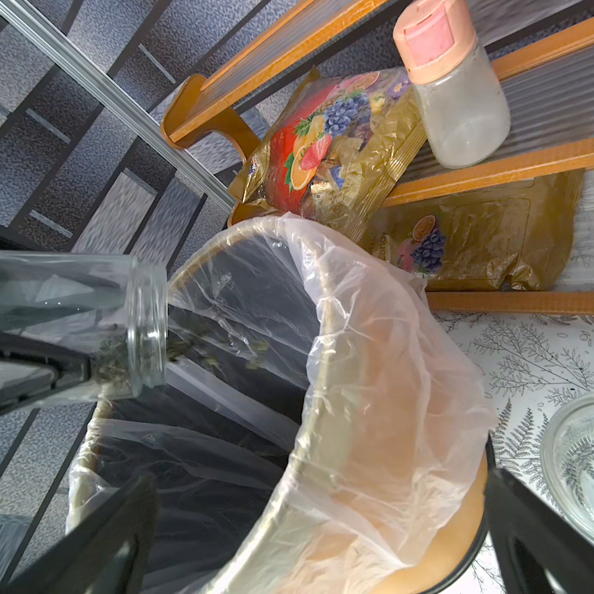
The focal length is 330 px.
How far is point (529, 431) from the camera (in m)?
0.310
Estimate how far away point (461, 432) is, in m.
0.158
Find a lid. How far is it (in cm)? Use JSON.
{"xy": [433, 33], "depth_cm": 22.0}
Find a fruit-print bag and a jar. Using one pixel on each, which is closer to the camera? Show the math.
Fruit-print bag: pixel (327, 164), depth ≈ 34.2 cm
Jar: pixel (463, 104), depth ≈ 25.4 cm
Compare the depths: 25.4 < 34.2
Closer to the camera: jar
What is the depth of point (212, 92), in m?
0.408
